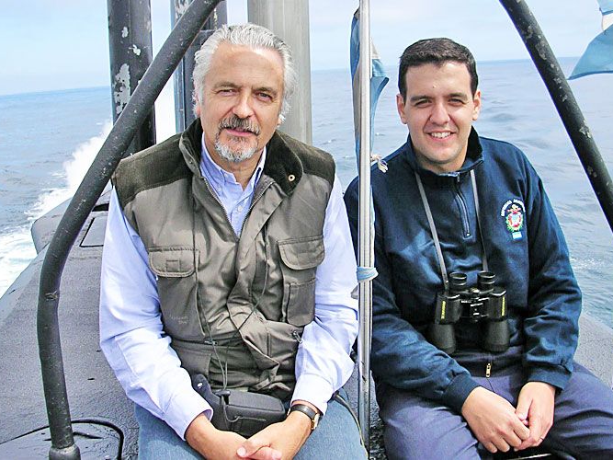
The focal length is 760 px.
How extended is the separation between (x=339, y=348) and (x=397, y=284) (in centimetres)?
28

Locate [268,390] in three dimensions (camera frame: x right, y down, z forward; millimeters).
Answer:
(-92, 392, 1844)

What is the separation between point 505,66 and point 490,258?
38350 millimetres

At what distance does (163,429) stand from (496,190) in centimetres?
106

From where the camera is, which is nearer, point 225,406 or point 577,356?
point 225,406

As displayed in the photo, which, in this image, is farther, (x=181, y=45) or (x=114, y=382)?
(x=114, y=382)

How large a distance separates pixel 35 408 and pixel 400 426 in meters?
1.25

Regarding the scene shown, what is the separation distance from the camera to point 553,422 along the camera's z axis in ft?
6.31

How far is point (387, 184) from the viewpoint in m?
2.09

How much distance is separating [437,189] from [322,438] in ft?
2.43

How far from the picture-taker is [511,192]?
2054 millimetres

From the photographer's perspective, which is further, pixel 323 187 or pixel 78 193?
pixel 323 187

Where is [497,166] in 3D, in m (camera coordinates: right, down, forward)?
(0.53, -0.18, 2.10)

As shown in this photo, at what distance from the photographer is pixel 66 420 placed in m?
1.77

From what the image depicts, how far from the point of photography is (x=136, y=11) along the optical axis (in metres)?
3.43

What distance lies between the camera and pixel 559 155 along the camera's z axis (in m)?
10.8

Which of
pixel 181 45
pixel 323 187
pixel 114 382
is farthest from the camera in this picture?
pixel 114 382

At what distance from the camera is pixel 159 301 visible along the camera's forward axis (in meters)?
1.82

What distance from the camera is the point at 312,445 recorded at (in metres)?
1.75

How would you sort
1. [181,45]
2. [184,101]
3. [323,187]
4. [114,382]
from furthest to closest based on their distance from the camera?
1. [184,101]
2. [114,382]
3. [323,187]
4. [181,45]

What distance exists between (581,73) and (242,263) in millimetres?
1088

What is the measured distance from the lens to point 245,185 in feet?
6.10

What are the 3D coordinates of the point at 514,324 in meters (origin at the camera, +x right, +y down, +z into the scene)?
(0.57, 0.26, 2.08)
